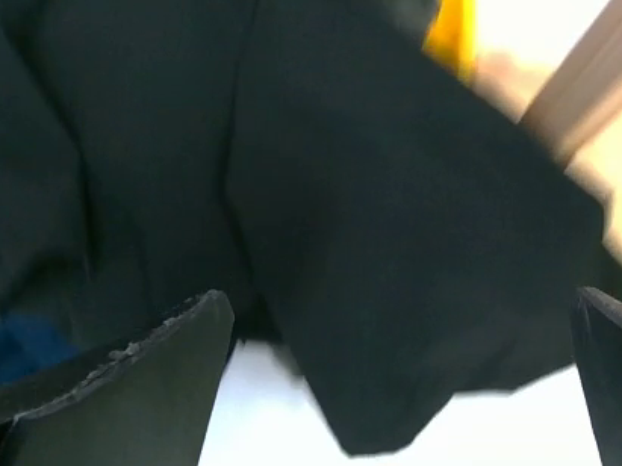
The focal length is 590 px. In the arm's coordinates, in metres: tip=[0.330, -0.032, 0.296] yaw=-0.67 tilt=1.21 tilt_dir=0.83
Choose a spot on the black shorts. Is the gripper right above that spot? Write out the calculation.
Black shorts: at (370, 200)
Spot straight below the gripper: (340, 366)
Error right in the image ≈ 0.011 m
Error up in the image ≈ 0.080 m
Image right, in the arm's axes = (cos(yaw), sin(yaw)) = (cos(-0.67), sin(-0.67)) = (0.784, -0.621)
Image up, in the arm's axes = (-sin(yaw), cos(yaw)) = (0.621, 0.784)
Move = error right · image right + error up · image up = 0.011 · (0.784, -0.621) + 0.080 · (0.621, 0.784) = (0.058, 0.056) m
Goal = tip + move = (0.330, -0.032) + (0.058, 0.056) = (0.388, 0.024) m
Distance to move = √(0.058² + 0.056²) = 0.081 m
Lined up (within 0.02 m)? 0.081 ≥ 0.02, so no
